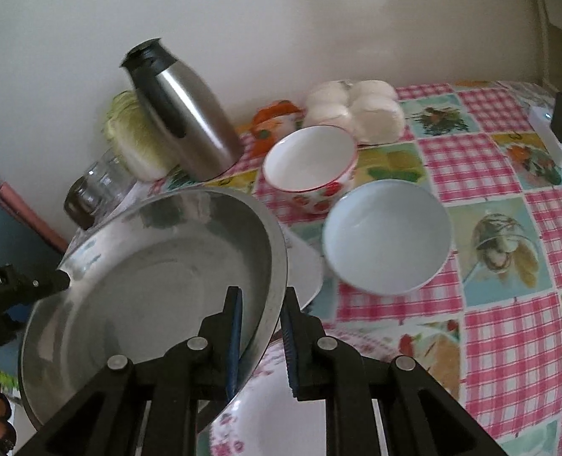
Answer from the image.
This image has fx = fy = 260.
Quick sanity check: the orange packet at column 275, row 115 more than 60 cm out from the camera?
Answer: Nope.
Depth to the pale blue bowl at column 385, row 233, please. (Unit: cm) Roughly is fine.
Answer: Approximately 23 cm.
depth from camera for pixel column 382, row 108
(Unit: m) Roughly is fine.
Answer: Approximately 0.29 m.
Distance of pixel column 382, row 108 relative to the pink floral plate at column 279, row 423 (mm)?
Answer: Approximately 365 mm.
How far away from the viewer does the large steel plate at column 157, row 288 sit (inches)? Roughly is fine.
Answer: Approximately 7 in.
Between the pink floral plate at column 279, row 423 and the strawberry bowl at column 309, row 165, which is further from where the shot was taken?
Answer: The strawberry bowl.
